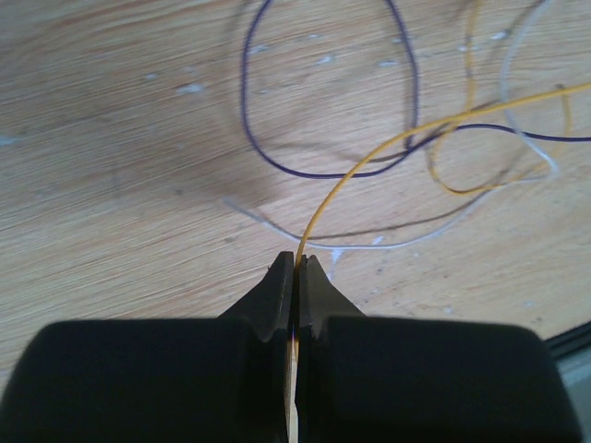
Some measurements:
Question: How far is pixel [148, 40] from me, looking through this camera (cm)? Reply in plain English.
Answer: Along the camera's viewing axis, pixel [148, 40] is 11.7 cm out.

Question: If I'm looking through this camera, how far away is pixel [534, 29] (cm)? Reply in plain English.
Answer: In camera coordinates, pixel [534, 29] has a depth of 15.6 cm.

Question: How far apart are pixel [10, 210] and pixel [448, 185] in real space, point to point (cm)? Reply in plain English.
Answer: The estimated distance from pixel [448, 185] to pixel [10, 210] is 19.9 cm.

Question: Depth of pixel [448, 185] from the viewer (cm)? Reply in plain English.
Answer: The camera depth at pixel [448, 185] is 19.4 cm.

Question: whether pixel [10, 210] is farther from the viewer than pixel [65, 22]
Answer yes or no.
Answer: yes

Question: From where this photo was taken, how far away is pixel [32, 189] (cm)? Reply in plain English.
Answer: Pixel [32, 189] has a depth from the camera of 13.2 cm.

